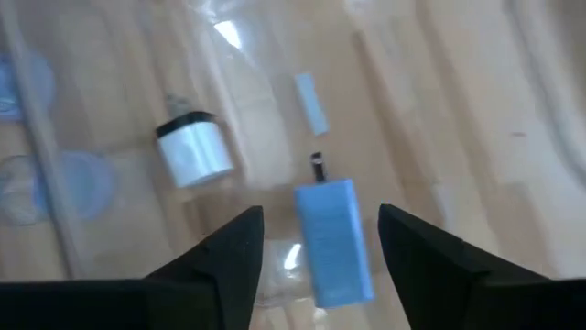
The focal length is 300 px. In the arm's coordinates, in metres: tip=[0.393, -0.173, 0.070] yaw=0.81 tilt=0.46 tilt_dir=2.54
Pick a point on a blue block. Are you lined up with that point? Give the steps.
Blue block: pixel (328, 211)
Spot straight below the gripper: (326, 211)
Offset right in the picture ≈ 0.001 m
Offset up in the picture ≈ 0.000 m
Picture right, in the arm's axes = (cos(yaw), sin(yaw)) = (cos(0.81), sin(0.81)) = (0.689, 0.724)
Picture up, in the arm's axes = (-sin(yaw), cos(yaw)) = (-0.724, 0.689)
Move = offset right * picture right + offset up * picture up = 0.001 * (0.689, 0.724) + 0.000 * (-0.724, 0.689) = (0.001, 0.001) m
Target = tip + move = (0.393, -0.173) + (0.001, 0.001) = (0.394, -0.172) m
Distance to move = sqrt(0.001^2 + 0.001^2) = 0.001 m
Lined up (within 0.02 m)? 0.001 < 0.02, so yes
